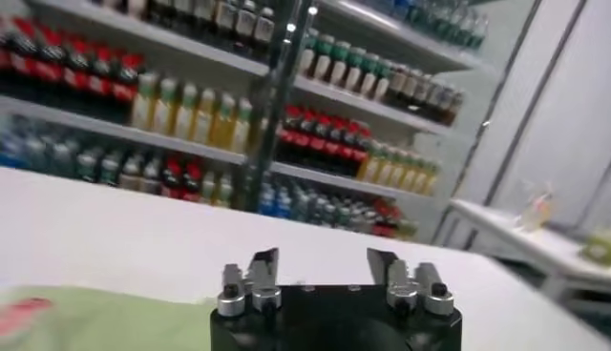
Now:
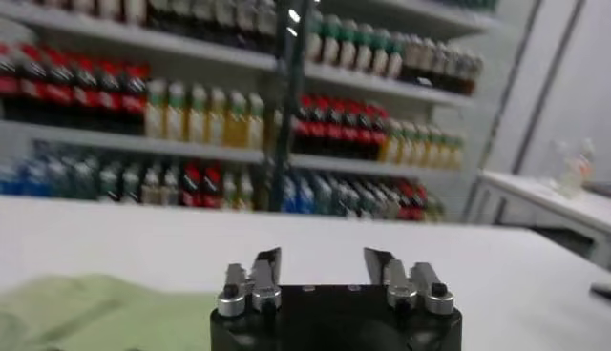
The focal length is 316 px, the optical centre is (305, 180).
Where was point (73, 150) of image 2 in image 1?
[54, 129]
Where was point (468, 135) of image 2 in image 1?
[444, 163]
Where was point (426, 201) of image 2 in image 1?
[398, 222]
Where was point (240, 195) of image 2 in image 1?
[218, 194]
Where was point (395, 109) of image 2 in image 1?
[378, 130]
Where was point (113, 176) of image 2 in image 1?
[91, 160]
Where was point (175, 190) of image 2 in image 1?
[153, 181]
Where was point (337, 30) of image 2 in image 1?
[331, 48]
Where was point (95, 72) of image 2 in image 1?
[88, 56]
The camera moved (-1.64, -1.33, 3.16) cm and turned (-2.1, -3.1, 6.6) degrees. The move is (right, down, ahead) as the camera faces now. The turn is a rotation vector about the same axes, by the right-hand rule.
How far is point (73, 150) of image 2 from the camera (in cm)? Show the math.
In image 1: (54, 129)
Lens distortion: small
Corrected for the turn = (54, 129) rotated by (2.1, 3.1, -6.6) degrees = (75, 147)
Parallax in y = 147 - 150 = -3 px, too small to triangulate
Estimated depth ~ 126.1 cm
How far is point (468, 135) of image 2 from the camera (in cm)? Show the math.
In image 1: (444, 163)
Lens distortion: small
Corrected for the turn = (444, 163) rotated by (2.1, 3.1, -6.6) degrees = (462, 133)
Parallax in x = 462 - 468 = -6 px, too small to triangulate
Estimated depth ~ 163.8 cm
